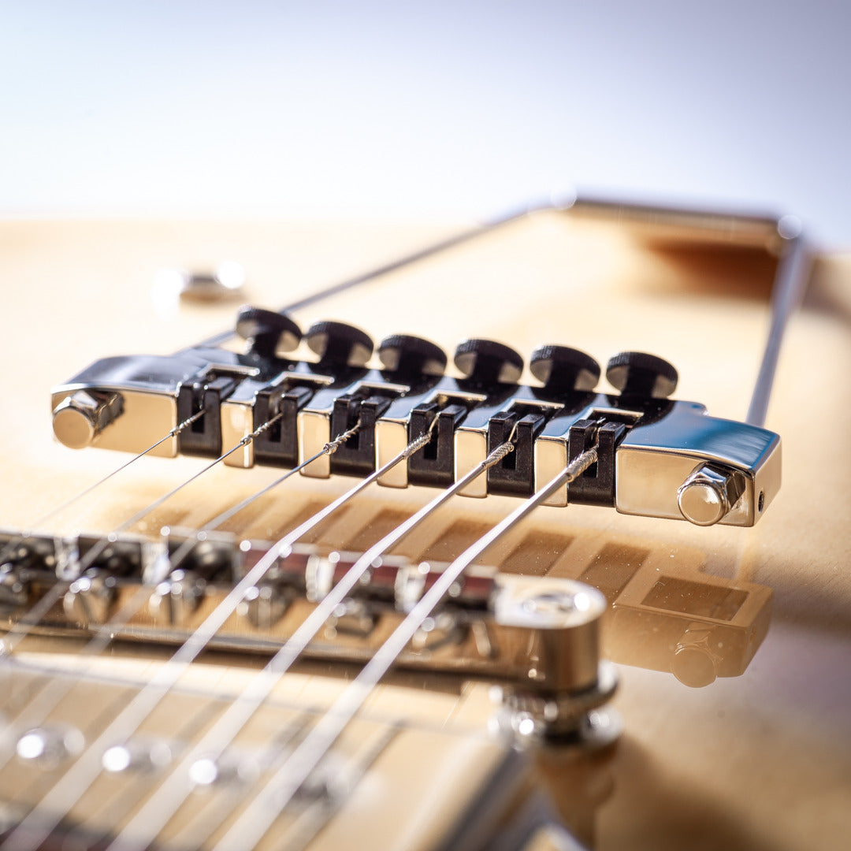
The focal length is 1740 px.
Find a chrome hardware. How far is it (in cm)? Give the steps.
Position in the image: (561, 715)
Opposite edges: (495, 719), (617, 713)
Apparent span = √((617 - 495)² + (719 - 713)²) = 122 px
True span ≈ 1.4 cm
Distance = focal length × true span / apparent span = 1740 × 1.4 / 122 = 20.0 cm
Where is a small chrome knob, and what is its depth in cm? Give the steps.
Position in the image: (84, 416)
Opposite edges: (55, 435), (118, 394)
Apparent span = √((118 - 55)² + (435 - 394)²) = 75 px
True span ≈ 1.1 cm
Distance = focal length × true span / apparent span = 1740 × 1.1 / 75 = 25.5 cm
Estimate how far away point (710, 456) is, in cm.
22.8
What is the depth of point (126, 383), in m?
0.253
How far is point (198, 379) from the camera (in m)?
0.253
